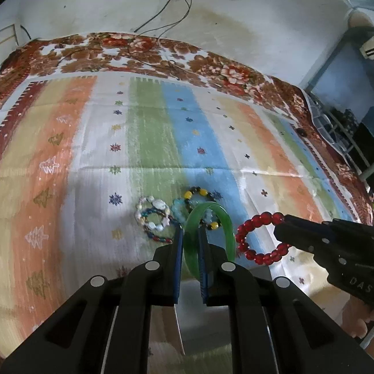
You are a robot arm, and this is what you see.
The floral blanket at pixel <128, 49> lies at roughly 63 centimeters from the camera.
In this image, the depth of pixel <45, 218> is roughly 20 centimeters.
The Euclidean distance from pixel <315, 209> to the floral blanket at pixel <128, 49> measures 104 centimeters.
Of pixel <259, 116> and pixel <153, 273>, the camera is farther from pixel <259, 116>.
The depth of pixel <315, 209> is 46 centimeters.
